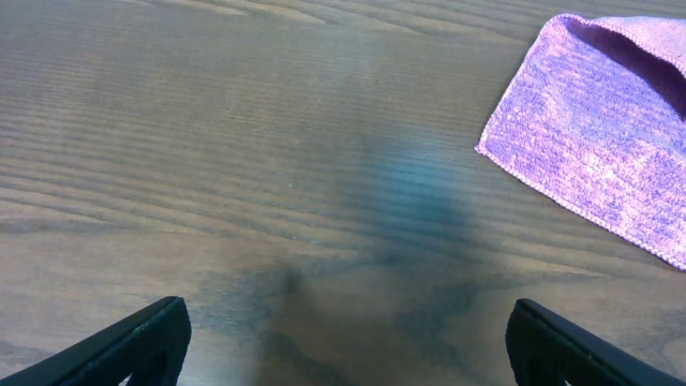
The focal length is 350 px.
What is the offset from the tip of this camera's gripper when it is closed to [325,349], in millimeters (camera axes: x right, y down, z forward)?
(-9, 40, 68)

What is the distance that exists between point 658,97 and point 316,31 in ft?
0.823

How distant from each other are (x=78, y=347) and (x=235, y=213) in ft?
0.428

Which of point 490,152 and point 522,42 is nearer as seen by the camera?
point 490,152

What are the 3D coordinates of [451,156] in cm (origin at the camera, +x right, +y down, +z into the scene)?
(6.6, -2.4, 21.7)

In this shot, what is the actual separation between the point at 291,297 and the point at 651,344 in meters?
0.179

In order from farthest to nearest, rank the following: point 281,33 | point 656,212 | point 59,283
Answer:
point 281,33 > point 656,212 > point 59,283

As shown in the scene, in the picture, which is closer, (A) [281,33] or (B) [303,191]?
(B) [303,191]

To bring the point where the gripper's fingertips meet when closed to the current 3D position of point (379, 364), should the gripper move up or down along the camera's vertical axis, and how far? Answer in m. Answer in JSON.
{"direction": "down", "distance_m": 0.046}

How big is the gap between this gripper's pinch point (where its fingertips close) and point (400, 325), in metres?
0.085

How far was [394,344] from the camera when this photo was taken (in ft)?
0.544

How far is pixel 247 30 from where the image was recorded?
0.866ft

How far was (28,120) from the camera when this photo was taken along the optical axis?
217 mm

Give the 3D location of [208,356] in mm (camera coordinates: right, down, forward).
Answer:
(-64, 76, 160)

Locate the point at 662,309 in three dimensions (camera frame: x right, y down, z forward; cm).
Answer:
(16.4, 6.0, 17.8)

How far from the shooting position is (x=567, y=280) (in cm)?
18.3

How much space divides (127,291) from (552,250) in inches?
8.85

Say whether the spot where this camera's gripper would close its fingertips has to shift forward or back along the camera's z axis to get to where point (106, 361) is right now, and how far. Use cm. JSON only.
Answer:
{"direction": "back", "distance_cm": 3.1}

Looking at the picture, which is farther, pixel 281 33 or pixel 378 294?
pixel 281 33

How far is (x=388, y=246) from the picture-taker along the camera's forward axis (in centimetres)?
18.8

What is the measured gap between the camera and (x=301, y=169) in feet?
0.684

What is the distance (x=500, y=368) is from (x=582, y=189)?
0.389 ft

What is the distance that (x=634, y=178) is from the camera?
0.693 feet

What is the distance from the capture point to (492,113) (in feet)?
0.771

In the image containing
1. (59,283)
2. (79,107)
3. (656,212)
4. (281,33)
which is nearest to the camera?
(59,283)

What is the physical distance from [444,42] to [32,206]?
288 millimetres

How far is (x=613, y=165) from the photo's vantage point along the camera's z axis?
215 millimetres
